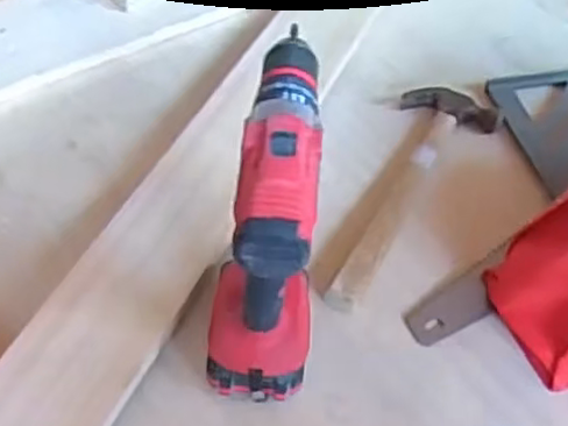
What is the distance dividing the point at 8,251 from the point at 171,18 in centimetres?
36.0

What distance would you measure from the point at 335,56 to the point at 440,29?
14.7 cm

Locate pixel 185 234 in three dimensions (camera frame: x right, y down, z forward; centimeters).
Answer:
(-8.7, 1.9, 68.2)

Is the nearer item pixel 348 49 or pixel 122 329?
pixel 122 329

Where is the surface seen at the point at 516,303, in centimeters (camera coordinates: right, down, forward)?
(18.9, 7.3, 63.0)

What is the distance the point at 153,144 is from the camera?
79.6 centimetres

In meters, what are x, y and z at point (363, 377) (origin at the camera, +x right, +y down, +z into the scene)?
(0.065, 0.134, 0.631)

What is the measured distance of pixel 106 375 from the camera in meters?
0.59

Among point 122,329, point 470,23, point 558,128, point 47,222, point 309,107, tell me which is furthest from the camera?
point 470,23

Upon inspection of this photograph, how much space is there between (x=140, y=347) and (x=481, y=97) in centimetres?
46.6

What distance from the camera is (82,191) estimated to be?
2.465 feet

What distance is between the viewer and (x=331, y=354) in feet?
2.10

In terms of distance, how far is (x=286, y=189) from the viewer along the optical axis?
0.47m

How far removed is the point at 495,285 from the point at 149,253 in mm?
298

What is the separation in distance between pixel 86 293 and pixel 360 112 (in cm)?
34.2

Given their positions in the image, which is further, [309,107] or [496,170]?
[496,170]

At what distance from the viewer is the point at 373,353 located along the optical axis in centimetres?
64.4

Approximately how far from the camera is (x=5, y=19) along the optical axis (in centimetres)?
89.7

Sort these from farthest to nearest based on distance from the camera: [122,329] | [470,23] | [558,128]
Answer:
[470,23] > [558,128] > [122,329]

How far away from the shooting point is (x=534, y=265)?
1.960ft

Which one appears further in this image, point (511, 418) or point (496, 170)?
point (496, 170)

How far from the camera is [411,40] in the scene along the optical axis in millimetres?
892

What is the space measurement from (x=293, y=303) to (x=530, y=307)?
0.623 ft
